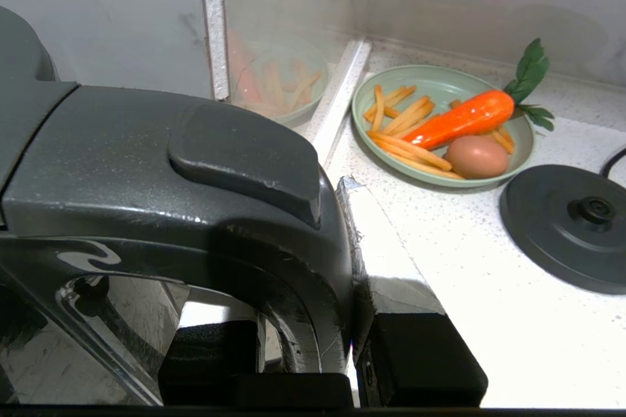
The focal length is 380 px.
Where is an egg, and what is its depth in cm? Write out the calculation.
Pixel: (477, 156)
Edge pixels: (476, 135), (478, 178)
Span in the image = √((478 − 476)² + (178 − 135)²) = 43 px
Real span ≈ 4.4 cm
Distance = focal length × real span ÷ span in the image = 380 × 4.4 ÷ 43 = 38.9 cm
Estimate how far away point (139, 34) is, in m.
0.121
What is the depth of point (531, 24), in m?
0.415
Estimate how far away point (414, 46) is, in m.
0.474
